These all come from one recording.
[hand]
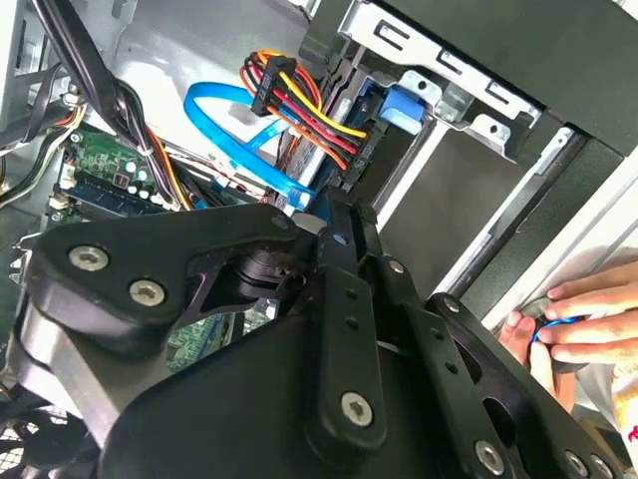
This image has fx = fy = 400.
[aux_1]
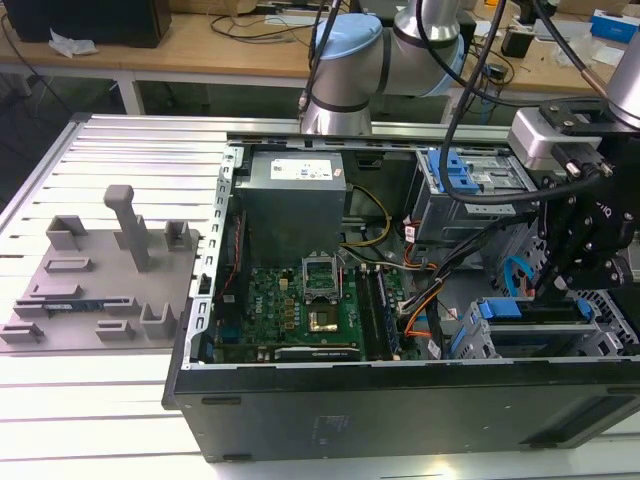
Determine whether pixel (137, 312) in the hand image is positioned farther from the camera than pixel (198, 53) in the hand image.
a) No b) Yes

a) No

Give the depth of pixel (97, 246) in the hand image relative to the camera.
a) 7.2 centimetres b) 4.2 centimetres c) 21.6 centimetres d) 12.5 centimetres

a) 7.2 centimetres

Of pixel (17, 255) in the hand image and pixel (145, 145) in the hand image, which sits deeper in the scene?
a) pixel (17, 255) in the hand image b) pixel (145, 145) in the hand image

a) pixel (17, 255) in the hand image

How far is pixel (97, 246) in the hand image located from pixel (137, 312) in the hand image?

1.7 centimetres

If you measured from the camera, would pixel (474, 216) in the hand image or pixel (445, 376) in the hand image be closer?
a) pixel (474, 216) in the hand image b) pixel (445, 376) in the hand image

b) pixel (445, 376) in the hand image

